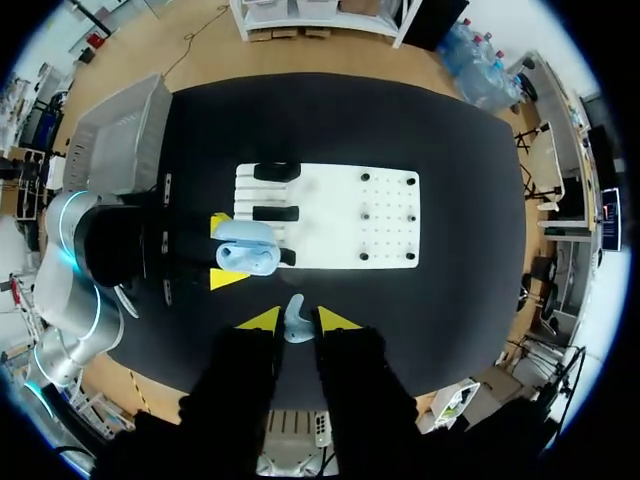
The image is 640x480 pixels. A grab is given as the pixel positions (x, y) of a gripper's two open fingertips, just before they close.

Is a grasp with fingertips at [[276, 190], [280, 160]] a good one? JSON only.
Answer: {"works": true}

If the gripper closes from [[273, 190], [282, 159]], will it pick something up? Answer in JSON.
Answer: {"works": true}

